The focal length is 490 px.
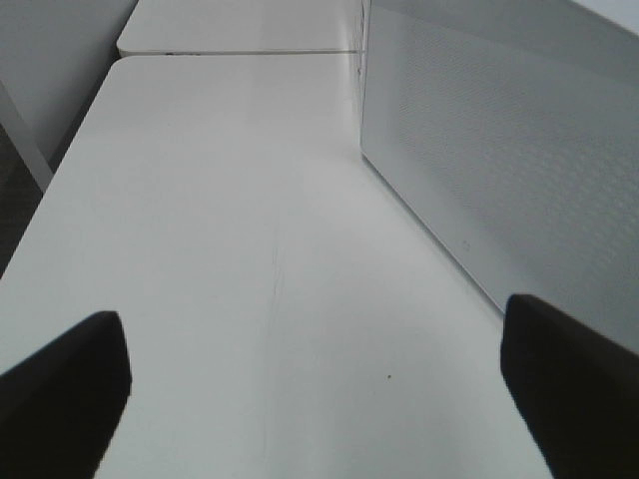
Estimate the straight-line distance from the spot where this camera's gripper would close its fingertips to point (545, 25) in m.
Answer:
0.249

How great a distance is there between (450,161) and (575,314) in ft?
0.483

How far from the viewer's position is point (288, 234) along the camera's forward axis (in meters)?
0.487

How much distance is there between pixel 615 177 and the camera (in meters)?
0.275

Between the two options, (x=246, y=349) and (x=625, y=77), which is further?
(x=246, y=349)

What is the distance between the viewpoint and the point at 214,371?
393 mm

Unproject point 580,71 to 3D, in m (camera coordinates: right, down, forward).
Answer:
(0.144, -0.080, 0.272)

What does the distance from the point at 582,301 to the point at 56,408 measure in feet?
1.076

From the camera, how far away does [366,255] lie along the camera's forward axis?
18.40 inches

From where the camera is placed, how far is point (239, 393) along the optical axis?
381mm

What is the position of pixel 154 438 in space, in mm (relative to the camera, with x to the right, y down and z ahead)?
(-118, 160, 360)

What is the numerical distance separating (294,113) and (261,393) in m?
0.358

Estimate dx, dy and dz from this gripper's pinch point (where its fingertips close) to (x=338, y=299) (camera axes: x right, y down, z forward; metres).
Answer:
(0.019, 0.041, 0.315)

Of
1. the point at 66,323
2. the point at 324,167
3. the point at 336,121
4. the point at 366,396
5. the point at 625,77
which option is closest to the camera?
the point at 625,77

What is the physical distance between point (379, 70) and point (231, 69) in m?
0.301

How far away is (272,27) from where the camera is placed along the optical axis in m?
0.765

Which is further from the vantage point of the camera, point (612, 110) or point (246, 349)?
point (246, 349)

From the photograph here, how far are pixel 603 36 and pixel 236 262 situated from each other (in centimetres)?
33.6

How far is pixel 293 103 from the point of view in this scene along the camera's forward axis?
24.87 inches

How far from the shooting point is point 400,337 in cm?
41.0

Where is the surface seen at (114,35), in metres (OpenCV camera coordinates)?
(-0.309, -0.278, 0.756)

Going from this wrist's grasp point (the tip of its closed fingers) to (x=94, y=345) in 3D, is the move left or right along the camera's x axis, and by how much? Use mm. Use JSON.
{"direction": "left", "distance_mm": 47}

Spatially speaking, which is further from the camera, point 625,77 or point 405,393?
point 405,393

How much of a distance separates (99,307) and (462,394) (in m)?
0.312

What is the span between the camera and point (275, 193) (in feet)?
1.723

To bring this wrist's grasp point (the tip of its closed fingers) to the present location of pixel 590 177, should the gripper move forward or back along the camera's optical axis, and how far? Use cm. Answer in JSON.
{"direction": "forward", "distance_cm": 16.9}

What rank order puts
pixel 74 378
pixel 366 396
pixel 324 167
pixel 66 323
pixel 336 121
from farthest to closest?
pixel 336 121 → pixel 324 167 → pixel 66 323 → pixel 366 396 → pixel 74 378
